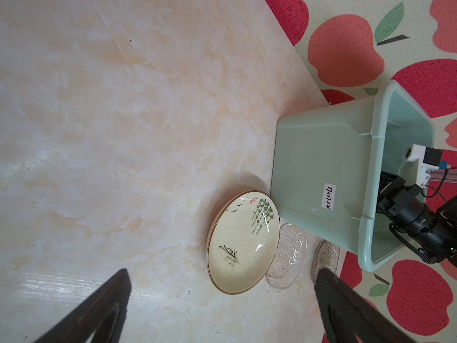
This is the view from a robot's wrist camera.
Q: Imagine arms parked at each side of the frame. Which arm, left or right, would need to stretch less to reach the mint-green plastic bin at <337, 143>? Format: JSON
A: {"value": "right"}
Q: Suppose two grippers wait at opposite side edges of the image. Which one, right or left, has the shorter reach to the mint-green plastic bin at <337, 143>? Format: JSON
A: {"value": "right"}
